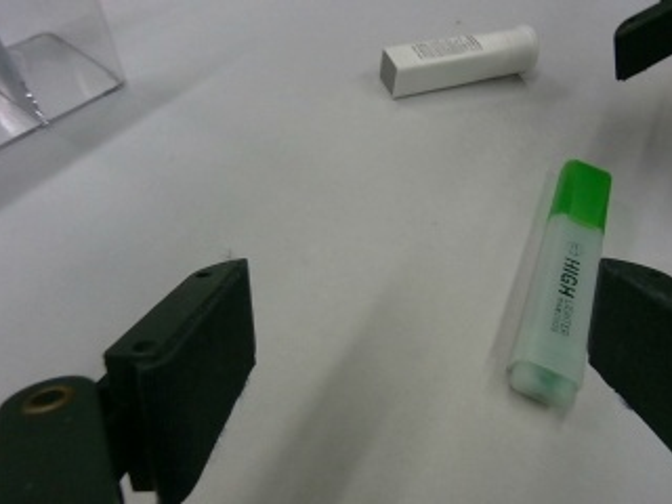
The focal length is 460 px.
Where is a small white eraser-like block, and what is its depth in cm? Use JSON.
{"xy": [439, 64], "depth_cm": 23.5}
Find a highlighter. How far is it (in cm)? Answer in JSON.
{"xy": [549, 360], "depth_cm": 15.7}
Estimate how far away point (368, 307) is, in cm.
17.4
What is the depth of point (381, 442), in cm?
14.8
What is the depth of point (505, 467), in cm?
14.9
